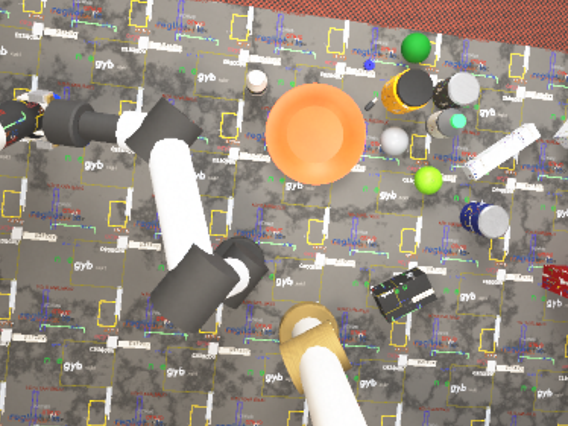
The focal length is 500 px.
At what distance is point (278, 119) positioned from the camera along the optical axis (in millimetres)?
1133

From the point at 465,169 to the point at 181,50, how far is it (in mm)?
715

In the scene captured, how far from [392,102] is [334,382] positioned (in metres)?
0.588

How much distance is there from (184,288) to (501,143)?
811 mm

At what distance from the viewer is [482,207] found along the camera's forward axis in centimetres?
109.7

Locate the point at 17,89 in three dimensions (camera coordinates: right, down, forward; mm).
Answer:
(-579, -272, 1114)

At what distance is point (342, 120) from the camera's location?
114.9 centimetres

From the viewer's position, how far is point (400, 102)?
40.97 inches

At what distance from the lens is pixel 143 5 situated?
1108 mm

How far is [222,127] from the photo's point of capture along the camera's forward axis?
44.98 inches

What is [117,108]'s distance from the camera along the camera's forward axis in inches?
44.40

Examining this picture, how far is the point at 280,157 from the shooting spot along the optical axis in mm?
1139

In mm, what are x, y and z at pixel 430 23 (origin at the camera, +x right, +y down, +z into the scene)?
(607, -783, 1984)

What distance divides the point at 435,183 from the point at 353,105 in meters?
0.258
